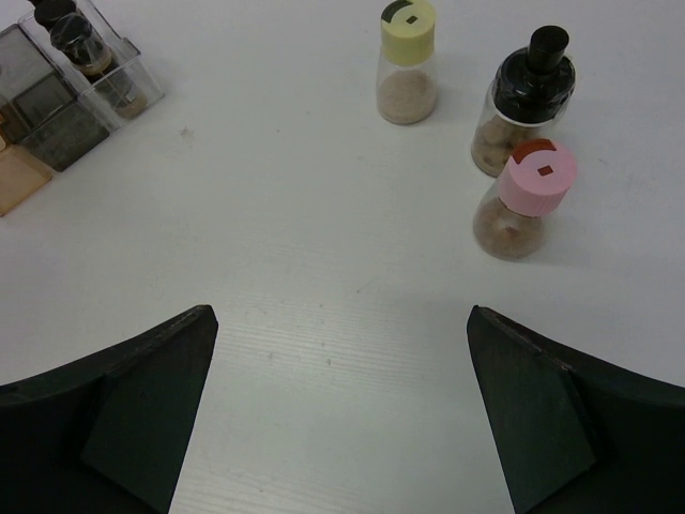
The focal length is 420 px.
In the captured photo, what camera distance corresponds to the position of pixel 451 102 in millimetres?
442

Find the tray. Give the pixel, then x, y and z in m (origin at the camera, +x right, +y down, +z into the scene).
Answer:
(64, 119), at (-0.286, -0.142, 0.435)

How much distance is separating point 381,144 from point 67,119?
32.9 centimetres

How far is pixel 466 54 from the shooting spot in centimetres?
46.3

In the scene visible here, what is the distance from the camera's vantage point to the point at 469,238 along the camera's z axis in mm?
387

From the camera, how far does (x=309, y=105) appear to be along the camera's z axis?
0.465 meters

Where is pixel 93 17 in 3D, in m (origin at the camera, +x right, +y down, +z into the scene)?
(-0.263, -0.255, 0.447)

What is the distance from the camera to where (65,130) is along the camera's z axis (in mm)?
445

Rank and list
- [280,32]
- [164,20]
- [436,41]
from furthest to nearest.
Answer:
[164,20] > [280,32] > [436,41]

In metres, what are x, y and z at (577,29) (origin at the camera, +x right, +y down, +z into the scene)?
(0.261, -0.247, 0.455)

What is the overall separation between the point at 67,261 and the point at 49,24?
0.773 ft

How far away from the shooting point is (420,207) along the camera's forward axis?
405mm

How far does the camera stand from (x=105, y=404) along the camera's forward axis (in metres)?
0.082

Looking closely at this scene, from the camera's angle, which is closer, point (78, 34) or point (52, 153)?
point (78, 34)

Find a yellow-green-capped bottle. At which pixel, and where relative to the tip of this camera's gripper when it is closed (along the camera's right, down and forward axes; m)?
[407, 64], offset (0.060, -0.189, 0.221)

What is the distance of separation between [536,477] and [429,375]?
0.261m

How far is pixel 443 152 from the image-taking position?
423mm

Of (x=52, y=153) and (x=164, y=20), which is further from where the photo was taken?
(x=164, y=20)

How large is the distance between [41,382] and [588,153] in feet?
1.495
